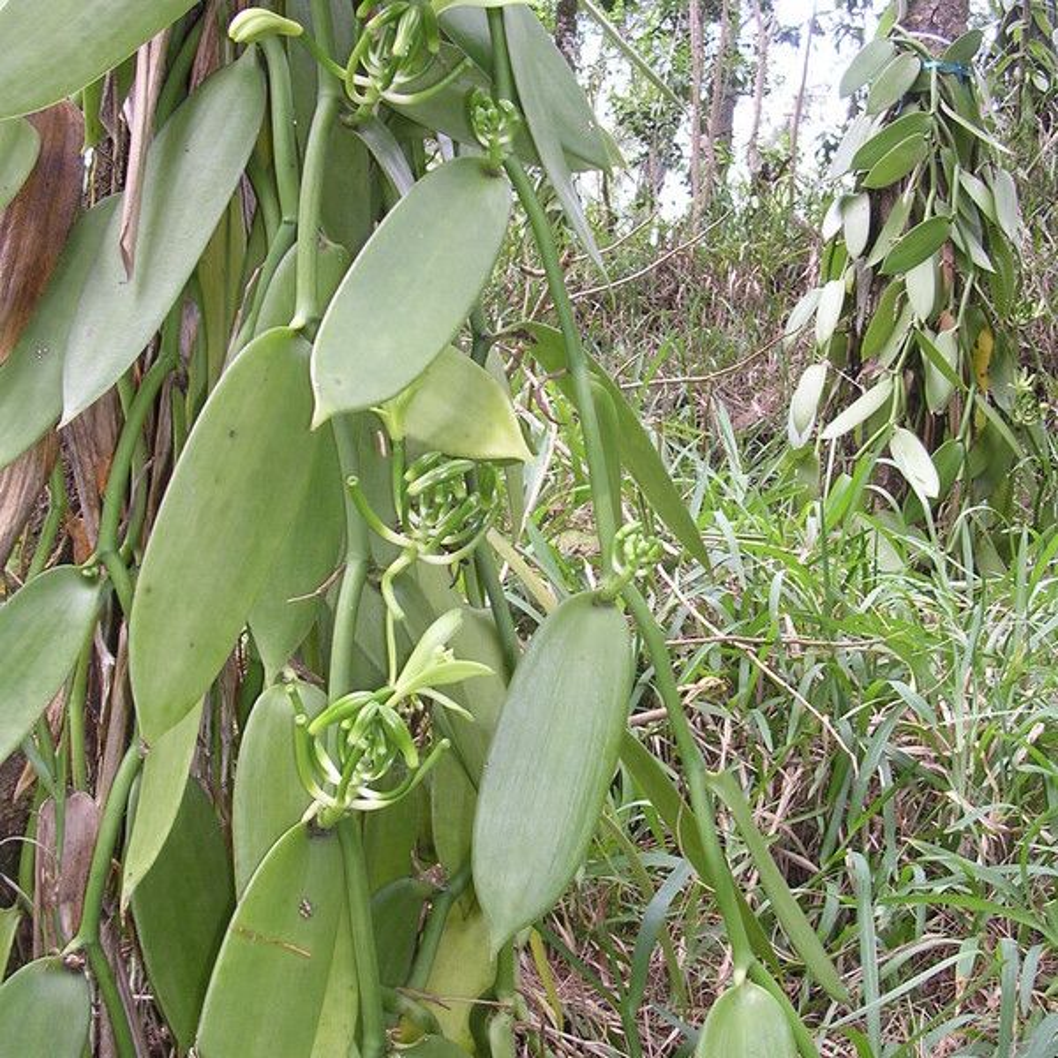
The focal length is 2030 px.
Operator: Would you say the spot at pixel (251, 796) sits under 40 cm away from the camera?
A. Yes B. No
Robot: B. No
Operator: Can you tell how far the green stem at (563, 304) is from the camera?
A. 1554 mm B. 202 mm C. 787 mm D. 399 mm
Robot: C. 787 mm
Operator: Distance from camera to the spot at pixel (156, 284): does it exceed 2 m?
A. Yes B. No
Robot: B. No
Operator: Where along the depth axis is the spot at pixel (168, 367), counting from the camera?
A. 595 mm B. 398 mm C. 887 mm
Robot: C. 887 mm
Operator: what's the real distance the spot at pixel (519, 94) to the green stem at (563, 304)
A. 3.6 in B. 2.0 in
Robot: A. 3.6 in
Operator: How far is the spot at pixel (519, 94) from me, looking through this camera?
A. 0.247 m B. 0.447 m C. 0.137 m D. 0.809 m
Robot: D. 0.809 m
